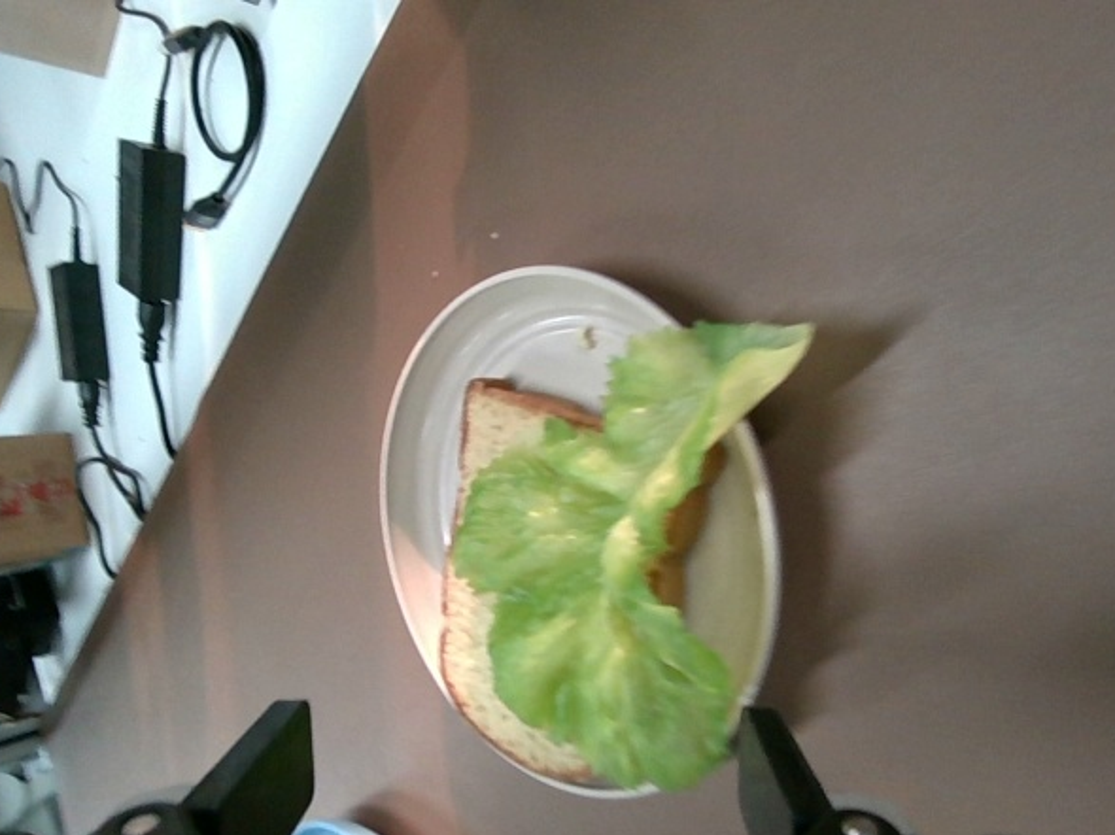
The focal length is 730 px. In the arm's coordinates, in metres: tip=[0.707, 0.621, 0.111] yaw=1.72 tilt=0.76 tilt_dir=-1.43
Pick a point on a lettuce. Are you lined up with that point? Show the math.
Lettuce: at (600, 665)
Spot straight below the gripper: (707, 637)
Offset right in the picture ~ -0.037 m
Offset up in the picture ~ -0.017 m
Picture right, in the arm's axes = (cos(yaw), sin(yaw)) = (cos(1.72), sin(1.72)) = (-0.149, 0.989)
Picture up, in the arm's axes = (-sin(yaw), cos(yaw)) = (-0.989, -0.149)
Move = offset right * picture right + offset up * picture up = -0.037 * (-0.149, 0.989) + (-0.017) * (-0.989, -0.149) = (0.022, -0.034) m
Goal = tip + move = (0.707, 0.621) + (0.022, -0.034) = (0.729, 0.587) m
Length of the move = sqrt(0.022**2 + (-0.034)**2) = 0.040 m
Lined up (within 0.02 m)? 0.040 >= 0.02, so no
